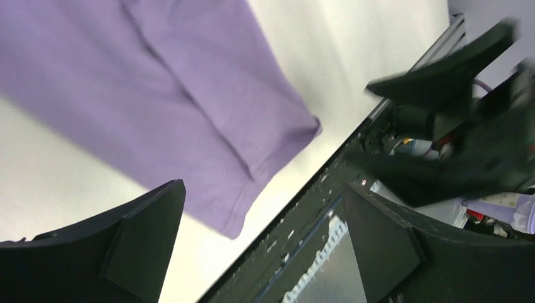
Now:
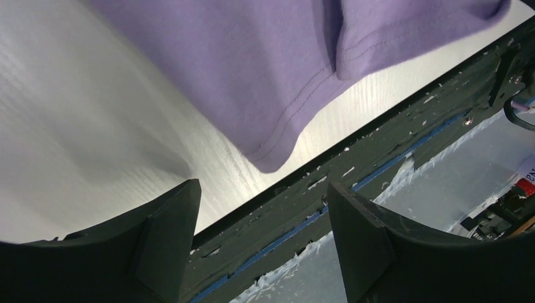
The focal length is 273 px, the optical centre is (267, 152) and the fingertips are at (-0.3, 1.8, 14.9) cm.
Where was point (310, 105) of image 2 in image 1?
[245, 202]
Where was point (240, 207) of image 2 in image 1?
[223, 275]
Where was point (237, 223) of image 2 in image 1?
[226, 283]
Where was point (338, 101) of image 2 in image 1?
[262, 196]
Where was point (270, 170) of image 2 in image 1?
[234, 238]
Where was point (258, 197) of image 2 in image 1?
[235, 263]
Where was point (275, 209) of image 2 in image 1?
[249, 269]
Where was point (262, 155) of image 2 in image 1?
[226, 231]
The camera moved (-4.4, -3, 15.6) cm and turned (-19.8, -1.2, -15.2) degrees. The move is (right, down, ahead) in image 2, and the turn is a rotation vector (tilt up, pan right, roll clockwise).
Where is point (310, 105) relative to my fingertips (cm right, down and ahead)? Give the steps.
Match in image 1: (245, 202)
Lens distortion: small
Corrected for the turn = (245, 202) rotated by (19.8, 1.2, 15.2) degrees = (251, 101)
Shift in x = 251 - 310 = -59 px
Pixels from centre = 251 - 267 = -16 px
Depth = (focal length * move right - pixels from centre * move ahead) / shift = (273 * (-4.4) - (-16) * 15.6) / (-59) = (-1201.2 - (-249.6)) / (-59) = -951.6 / (-59) = 16.1 cm
Right of the camera = (x - centre x) * depth / focal length = (310 - 267) * 16.1 / 273 = 2.5 cm
Down from the camera = (y - centre y) * depth / focal length = (105 - 152) * 16.1 / 273 = -2.8 cm
Offset = (right, down, depth) - fingertips = (2.5, -2.8, 16.1) - (-0.3, 1.8, 14.9) = (2.8, -4.6, 1.2) cm
Would the fingertips close on that exact spot? no
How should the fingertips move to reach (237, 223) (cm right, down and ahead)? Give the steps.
Match in image 1: (226, 283)
Lens distortion: small
Corrected for the turn = (226, 283) rotated by (19.8, 1.2, 15.2) degrees = (217, 168)
Shift in y = 168 - 223 = -55 px
Pixels from centre = 168 - 152 = 16 px
Depth = (focal length * move down - pixels from centre * move ahead) / shift = (273 * (-3) - 16 * 15.6) / (-55) = (-819 - 249.6) / (-55) = -1068.6 / (-55) = 19.4 cm
Right of the camera = (x - centre x) * depth / focal length = (237 - 267) * 19.4 / 273 = -2.1 cm
Down from the camera = (y - centre y) * depth / focal length = (223 - 152) * 19.4 / 273 = 5.0 cm
Offset = (right, down, depth) - fingertips = (-2.1, 5.0, 19.4) - (-0.3, 1.8, 14.9) = (-1.8, 3.2, 4.5) cm
Would the fingertips close on that exact spot? no
